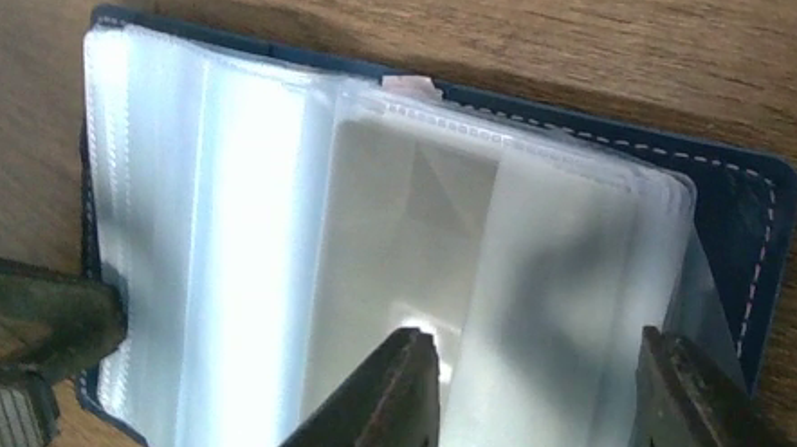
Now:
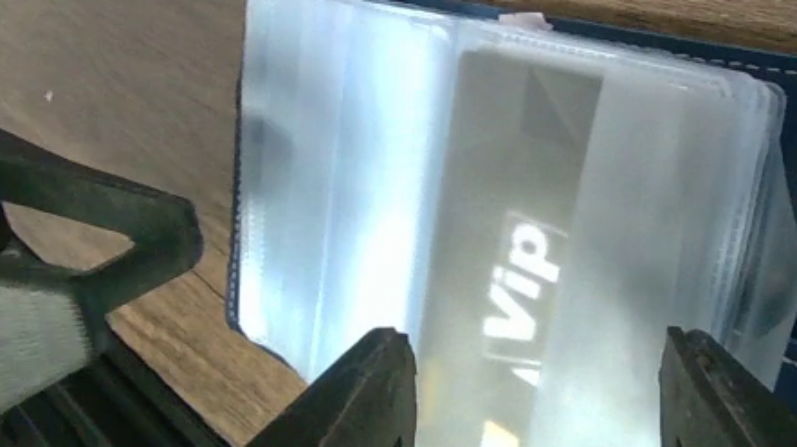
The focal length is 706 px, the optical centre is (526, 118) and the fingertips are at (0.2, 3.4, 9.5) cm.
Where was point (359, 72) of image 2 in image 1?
[223, 138]
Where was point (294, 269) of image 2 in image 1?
[155, 351]
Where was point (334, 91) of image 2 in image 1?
[192, 155]
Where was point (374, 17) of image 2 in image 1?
[239, 75]
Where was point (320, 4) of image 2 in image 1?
[173, 54]
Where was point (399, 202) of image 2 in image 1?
[271, 288]
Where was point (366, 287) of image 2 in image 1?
[236, 375]
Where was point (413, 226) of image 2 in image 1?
[288, 315]
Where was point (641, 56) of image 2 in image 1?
[539, 139]
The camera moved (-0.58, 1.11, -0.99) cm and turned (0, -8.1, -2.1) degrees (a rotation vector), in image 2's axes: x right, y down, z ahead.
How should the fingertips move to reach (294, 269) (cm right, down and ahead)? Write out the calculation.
In image 1: (155, 351)
Lens distortion: small
Without the rotation = (155, 351) rotated by (0, 8.1, 2.1) degrees = (267, 326)
Disparity in y = 326 - 269 = 57 px
Pixels from centre = 326 - 118 = 208 px
Depth = (focal length · move down - pixels from centre · move ahead) / disparity = (706 · 1.11 - 208 · (-0.99)) / 57 = (783.66 - (-205.92)) / 57 = 989.58 / 57 = 17.4 cm
Right of the camera = (x - centre x) · depth / focal length = (294 - 526) · 17.4 / 706 = -5.7 cm
Down from the camera = (y - centre y) · depth / focal length = (269 - 118) · 17.4 / 706 = 3.7 cm
From the fingertips = (right, down, depth) - fingertips = (-5.7, 3.7, 17.4) - (0.2, 3.4, 9.5) = (-5.9, 0.3, 7.9) cm
If I closed now, would that point be between the fingertips? no
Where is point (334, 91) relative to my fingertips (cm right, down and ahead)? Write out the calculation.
In image 1: (192, 155)
Lens distortion: small
Without the rotation = (192, 155) rotated by (0, 8.1, 2.1) degrees = (306, 143)
Disparity in y = 143 - 91 = 52 px
Pixels from centre = 143 - 118 = 25 px
Depth = (focal length · move down - pixels from centre · move ahead) / disparity = (706 · 1.11 - 25 · (-0.99)) / 52 = (783.66 - (-24.75)) / 52 = 808.41 / 52 = 15.5 cm
Right of the camera = (x - centre x) · depth / focal length = (334 - 526) · 15.5 / 706 = -4.2 cm
Down from the camera = (y - centre y) · depth / focal length = (91 - 118) · 15.5 / 706 = -0.6 cm
From the fingertips = (right, down, depth) - fingertips = (-4.2, -0.6, 15.5) - (0.2, 3.4, 9.5) = (-4.4, -4.0, 6.0) cm
If I closed now, would that point be between the fingertips? no
